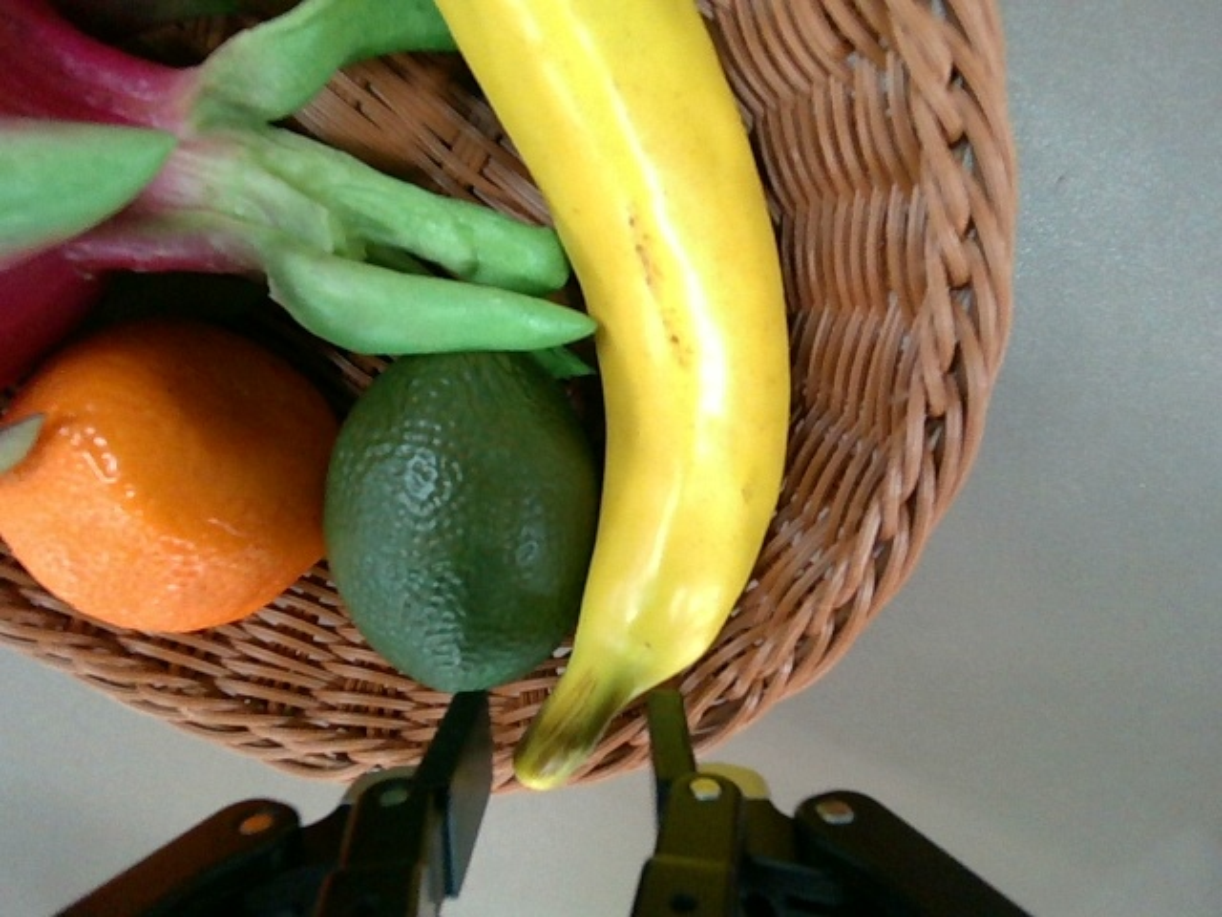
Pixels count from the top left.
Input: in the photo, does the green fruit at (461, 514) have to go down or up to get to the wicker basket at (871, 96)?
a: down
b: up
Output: b: up
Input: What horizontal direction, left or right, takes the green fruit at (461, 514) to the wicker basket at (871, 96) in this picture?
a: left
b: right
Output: b: right
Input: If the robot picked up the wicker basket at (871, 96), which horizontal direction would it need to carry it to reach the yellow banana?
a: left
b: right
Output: a: left
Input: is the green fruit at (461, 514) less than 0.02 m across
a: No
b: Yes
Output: a: No
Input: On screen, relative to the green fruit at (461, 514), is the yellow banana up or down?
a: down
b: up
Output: b: up
